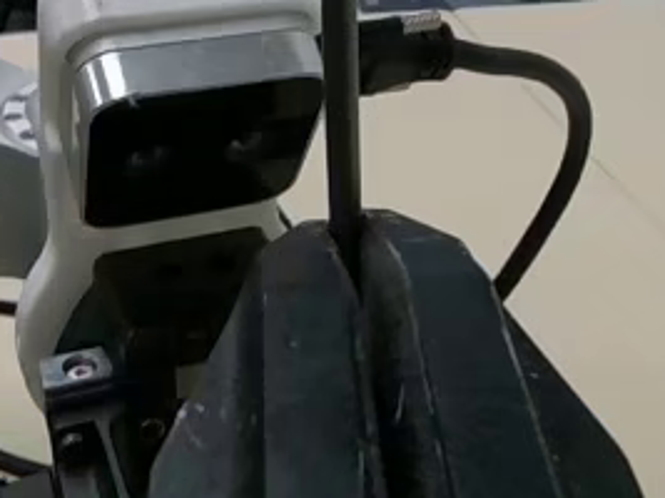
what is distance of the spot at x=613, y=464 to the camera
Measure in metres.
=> 0.068 metres
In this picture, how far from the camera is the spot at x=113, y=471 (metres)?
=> 0.168 metres
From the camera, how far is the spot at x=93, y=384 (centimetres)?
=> 17.4 centimetres
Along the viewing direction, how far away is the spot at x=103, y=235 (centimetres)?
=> 18.4 centimetres
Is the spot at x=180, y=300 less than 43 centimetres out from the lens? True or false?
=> true
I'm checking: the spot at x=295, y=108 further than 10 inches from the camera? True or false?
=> false
